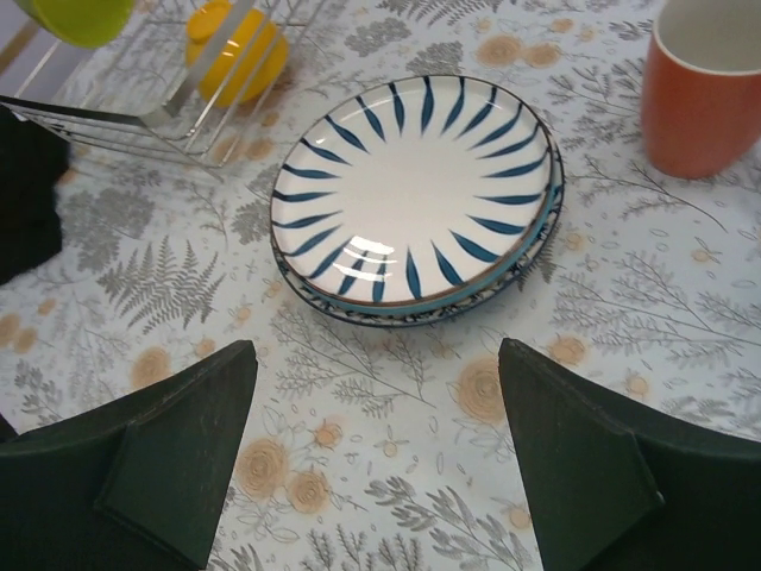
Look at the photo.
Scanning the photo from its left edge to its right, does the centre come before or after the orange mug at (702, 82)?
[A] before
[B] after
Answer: A
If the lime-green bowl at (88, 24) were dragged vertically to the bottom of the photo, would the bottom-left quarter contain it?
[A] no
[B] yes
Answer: B
